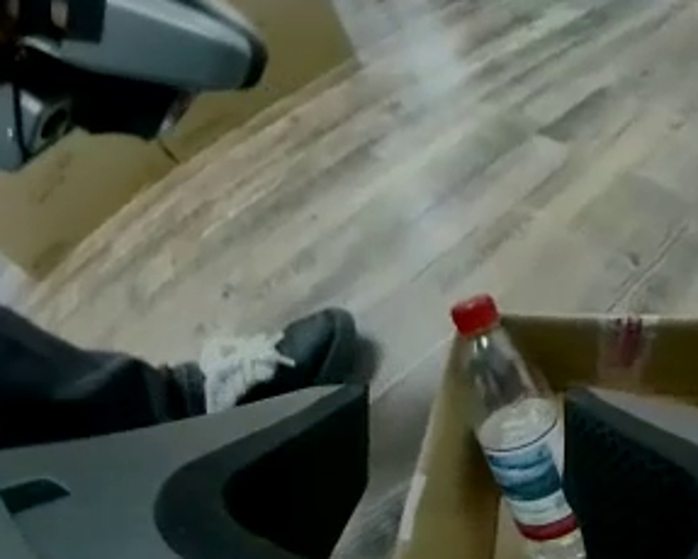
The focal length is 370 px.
Tell me if the spot at pixel 339,66 is nearer to the camera than 200 centimetres.
yes
Which is the more faraway one, the bottle or the spot at pixel 370,144?
the spot at pixel 370,144
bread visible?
no
Taking the spot at pixel 164,246 as the reference, how far behind it is the spot at pixel 183,159 in depth in cm?
approx. 25.0 centimetres
